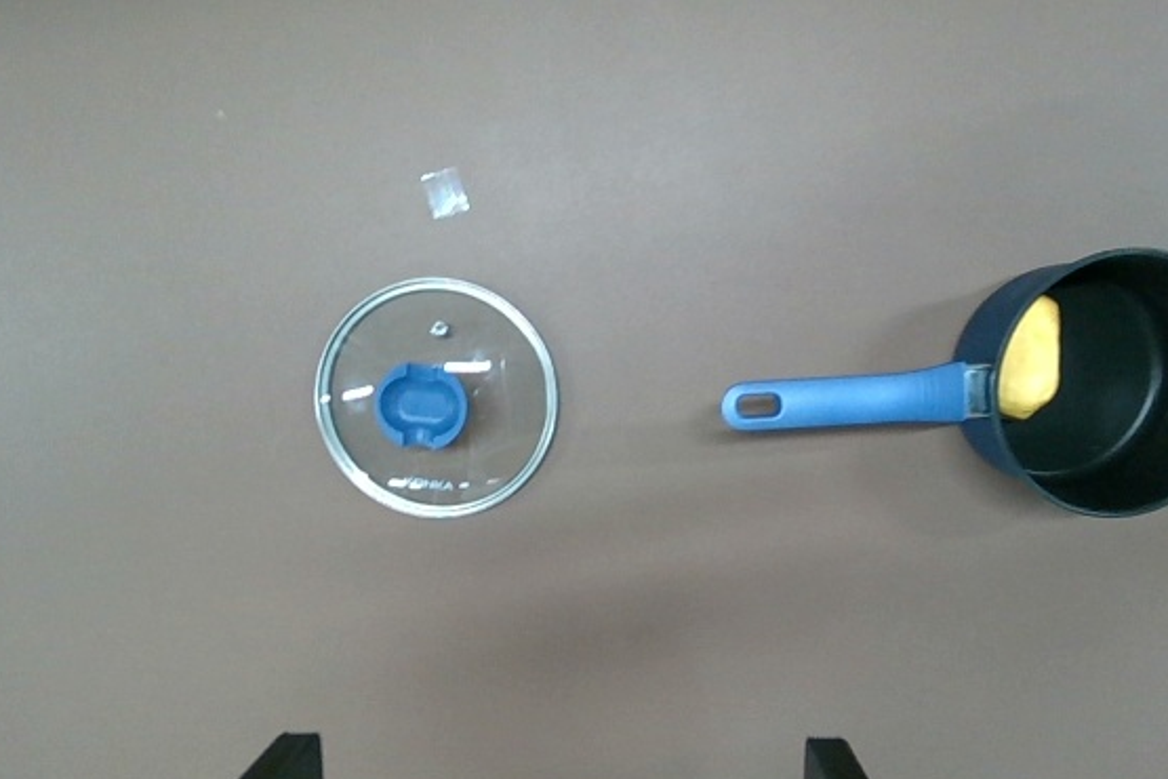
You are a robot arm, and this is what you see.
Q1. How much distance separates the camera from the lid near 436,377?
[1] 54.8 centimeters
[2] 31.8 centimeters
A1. 1

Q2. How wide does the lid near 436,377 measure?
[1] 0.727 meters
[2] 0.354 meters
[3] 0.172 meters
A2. 3

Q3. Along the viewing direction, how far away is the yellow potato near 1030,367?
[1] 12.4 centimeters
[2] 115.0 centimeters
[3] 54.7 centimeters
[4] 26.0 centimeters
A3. 3

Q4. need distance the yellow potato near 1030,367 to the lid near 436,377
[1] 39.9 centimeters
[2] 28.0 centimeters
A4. 1

